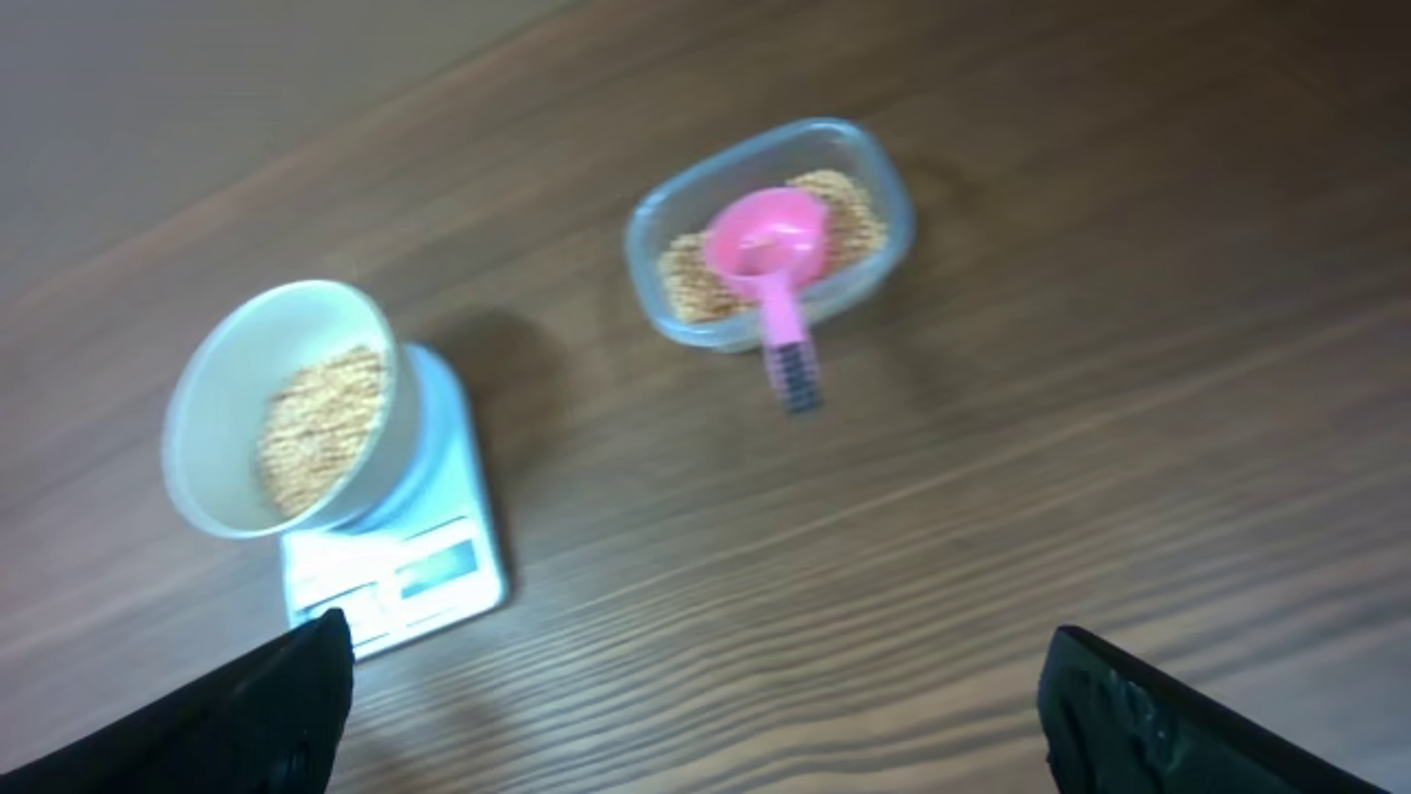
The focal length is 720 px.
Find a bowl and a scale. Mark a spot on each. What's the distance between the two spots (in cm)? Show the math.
Bowl: at (300, 323), depth ≈ 48.9 cm
Scale: at (404, 565), depth ≈ 47.2 cm
Difference in the image plane ≈ 18.1 cm
Depth difference = 48.9 − 47.2 = 1.7 cm
Straight-line distance = √(difference in the image plane² + depth difference²) = √(18.1² + 1.7²) = 18.2 cm
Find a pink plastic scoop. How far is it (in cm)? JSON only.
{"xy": [766, 241], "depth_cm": 45.3}
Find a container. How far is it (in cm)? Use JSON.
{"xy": [810, 144], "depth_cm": 44.0}
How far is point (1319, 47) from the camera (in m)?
0.437
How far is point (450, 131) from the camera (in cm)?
62.7
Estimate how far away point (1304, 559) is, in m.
0.355
